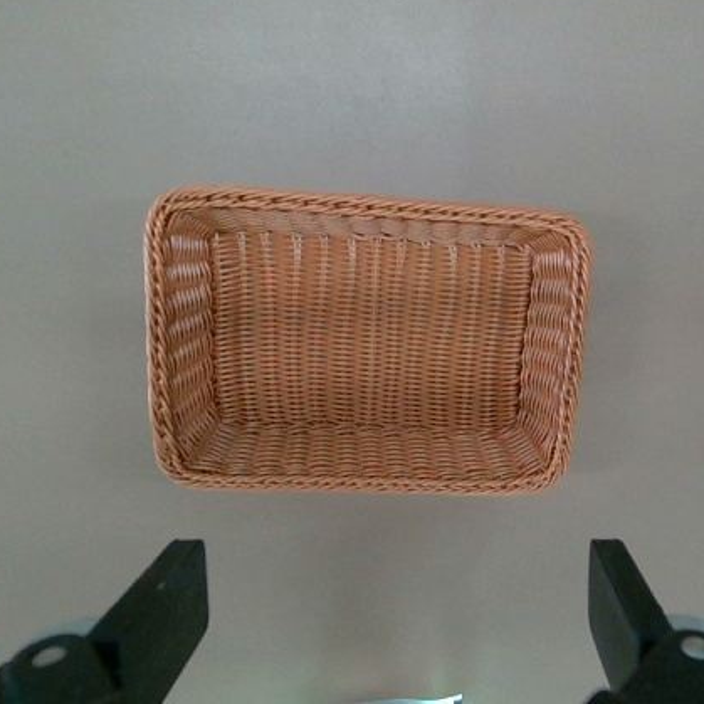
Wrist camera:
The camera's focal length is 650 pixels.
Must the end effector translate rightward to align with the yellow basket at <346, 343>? No.
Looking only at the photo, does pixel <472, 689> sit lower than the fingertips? Yes.
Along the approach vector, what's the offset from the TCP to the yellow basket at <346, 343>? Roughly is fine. 0.41 m.
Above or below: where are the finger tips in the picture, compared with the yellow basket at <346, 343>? Below.
